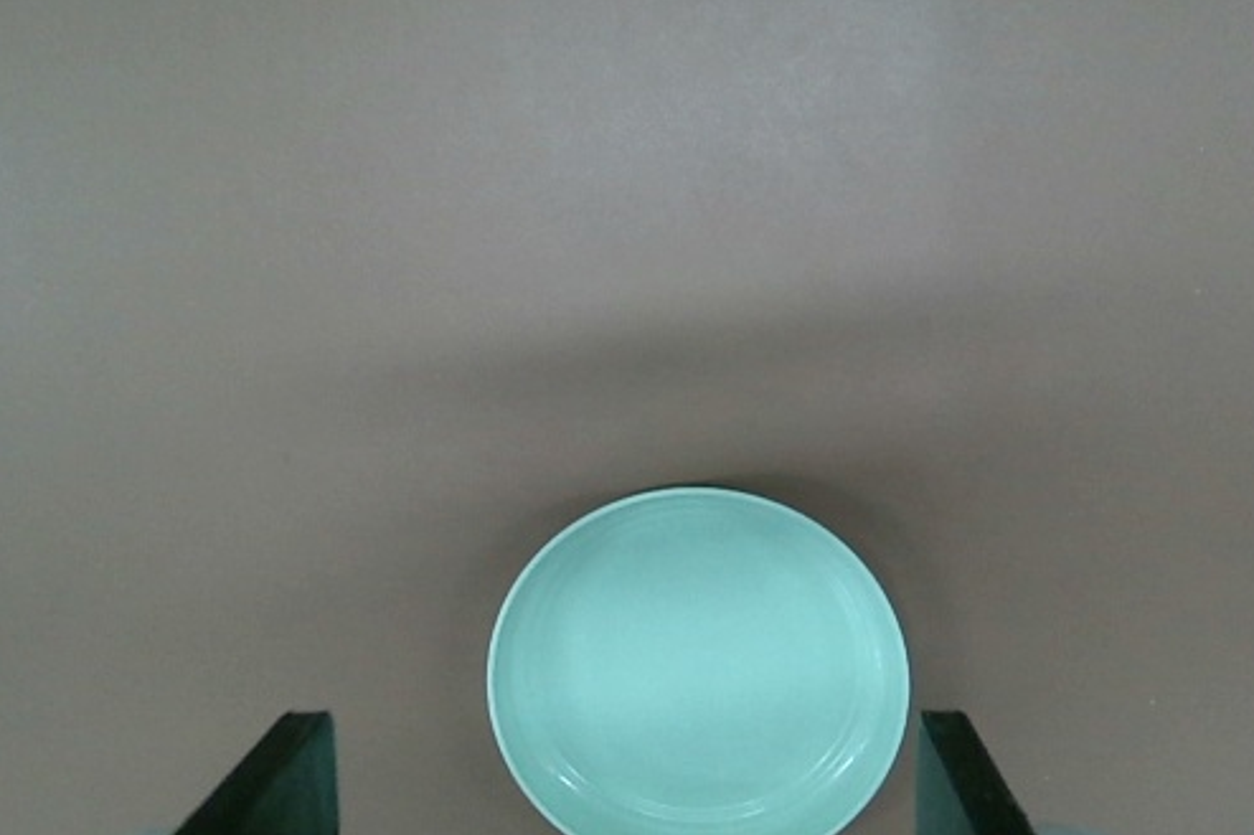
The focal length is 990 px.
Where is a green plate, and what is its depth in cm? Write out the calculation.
Position in the image: (696, 678)
Edges: (488, 682), (907, 682)
Size in pixels = 907 − 488 = 419 px
Real size ≈ 19.4 cm
Distance = focal length × real size / size in pixels = 990 × 19.4 / 419 = 45.8 cm
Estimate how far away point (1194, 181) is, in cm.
43.4
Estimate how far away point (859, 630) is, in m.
0.464
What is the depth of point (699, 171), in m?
0.438
